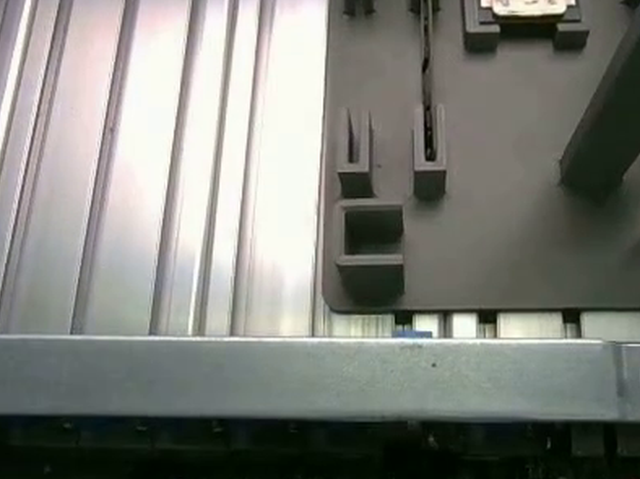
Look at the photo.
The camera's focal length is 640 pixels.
pixel (x=311, y=91) range from camera: 363 mm
farther target (pixel (x=590, y=195), pixel (x=26, y=130)): Pixel (x=26, y=130)
pixel (x=47, y=73) depth from viewpoint: 395 mm
pixel (x=572, y=107) depth estimate: 331 mm
3D distance between pixel (x=311, y=91) and pixel (x=26, y=130): 162 mm
distance from camera to pixel (x=65, y=289): 337 mm
3D dist pixel (x=572, y=107) to pixel (x=65, y=289): 280 mm
pixel (x=387, y=367) z-depth: 130 mm
